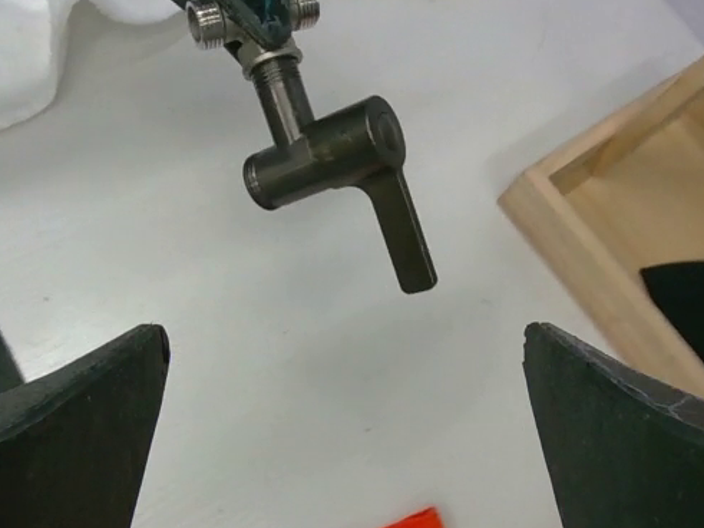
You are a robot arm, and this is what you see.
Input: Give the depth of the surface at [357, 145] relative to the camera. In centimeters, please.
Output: 23.1 cm
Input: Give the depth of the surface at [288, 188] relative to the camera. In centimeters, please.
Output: 24.6 cm
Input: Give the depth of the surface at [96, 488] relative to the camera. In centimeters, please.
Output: 10.8 cm
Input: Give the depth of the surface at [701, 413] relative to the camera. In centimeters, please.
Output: 8.9 cm
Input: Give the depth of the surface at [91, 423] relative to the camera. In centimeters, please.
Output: 10.5 cm
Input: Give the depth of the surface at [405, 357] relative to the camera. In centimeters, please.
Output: 44.6 cm
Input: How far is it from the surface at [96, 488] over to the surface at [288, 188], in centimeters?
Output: 15.6 cm
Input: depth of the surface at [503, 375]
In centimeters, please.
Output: 45.8 cm
